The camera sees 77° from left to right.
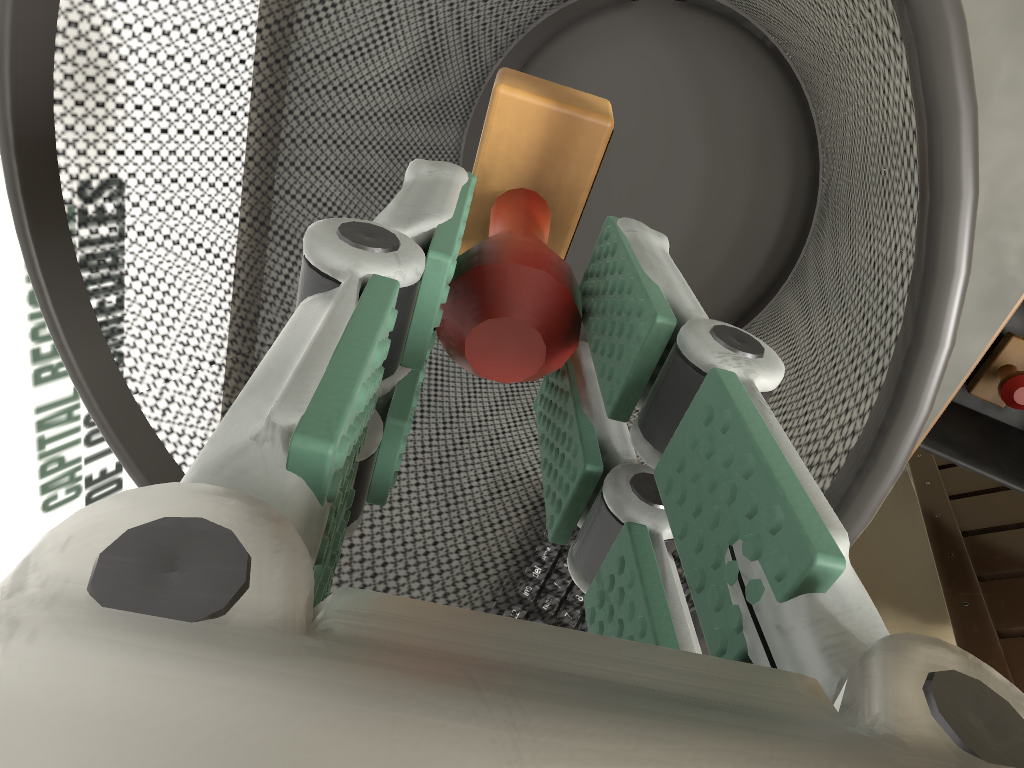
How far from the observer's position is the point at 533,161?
15.9 cm

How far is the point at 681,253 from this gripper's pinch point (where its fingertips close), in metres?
0.302

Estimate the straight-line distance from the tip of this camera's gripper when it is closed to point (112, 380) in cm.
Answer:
17.2

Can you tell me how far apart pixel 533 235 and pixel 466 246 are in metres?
0.038

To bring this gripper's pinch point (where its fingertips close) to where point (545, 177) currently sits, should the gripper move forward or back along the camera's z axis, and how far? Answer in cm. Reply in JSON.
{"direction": "forward", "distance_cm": 3.2}

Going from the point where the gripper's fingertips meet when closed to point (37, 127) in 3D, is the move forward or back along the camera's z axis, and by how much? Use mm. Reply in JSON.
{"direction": "forward", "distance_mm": 70}

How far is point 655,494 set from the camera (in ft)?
0.353

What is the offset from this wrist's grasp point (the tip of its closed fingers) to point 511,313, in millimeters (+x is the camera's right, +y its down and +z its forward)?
(1, -4, -10)

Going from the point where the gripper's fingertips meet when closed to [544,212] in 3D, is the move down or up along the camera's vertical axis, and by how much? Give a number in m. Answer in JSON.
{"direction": "up", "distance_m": 0.034}

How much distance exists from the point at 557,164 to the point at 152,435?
0.175 m

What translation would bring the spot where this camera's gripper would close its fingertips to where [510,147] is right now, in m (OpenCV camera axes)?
(0.001, -0.049, 0.028)

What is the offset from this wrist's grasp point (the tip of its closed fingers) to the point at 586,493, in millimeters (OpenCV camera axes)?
(14, 28, -15)

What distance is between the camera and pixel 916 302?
4.42 inches

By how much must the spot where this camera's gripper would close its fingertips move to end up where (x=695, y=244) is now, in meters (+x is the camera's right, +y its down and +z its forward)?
(0.114, -0.077, 0.268)

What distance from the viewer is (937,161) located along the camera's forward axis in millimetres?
103

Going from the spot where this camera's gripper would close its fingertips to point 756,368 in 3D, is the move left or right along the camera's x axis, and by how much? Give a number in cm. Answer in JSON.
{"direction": "right", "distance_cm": 3.4}

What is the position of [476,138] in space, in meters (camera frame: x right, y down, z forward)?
(-0.023, -0.160, 0.419)

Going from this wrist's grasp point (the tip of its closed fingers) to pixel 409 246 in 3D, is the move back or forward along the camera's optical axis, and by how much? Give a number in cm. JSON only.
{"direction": "back", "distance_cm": 4.2}

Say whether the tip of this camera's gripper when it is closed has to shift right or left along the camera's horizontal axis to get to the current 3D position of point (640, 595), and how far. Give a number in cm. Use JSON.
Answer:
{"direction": "right", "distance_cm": 1.9}

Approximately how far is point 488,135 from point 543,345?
0.207 ft
